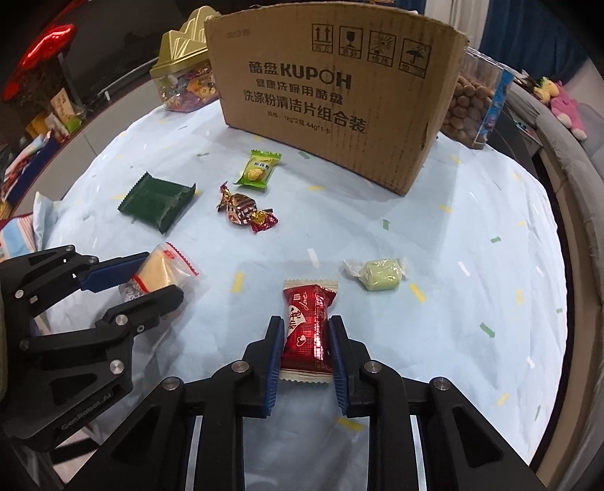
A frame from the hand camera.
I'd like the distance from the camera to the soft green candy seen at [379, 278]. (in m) 0.143 metres.
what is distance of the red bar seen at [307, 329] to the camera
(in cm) 10.5 centimetres.
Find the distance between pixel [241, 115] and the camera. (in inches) 8.6 inches.
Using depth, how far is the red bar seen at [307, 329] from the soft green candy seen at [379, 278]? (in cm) 6.3 centimetres.
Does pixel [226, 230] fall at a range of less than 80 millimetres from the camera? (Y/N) N.
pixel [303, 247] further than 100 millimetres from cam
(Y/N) Y.
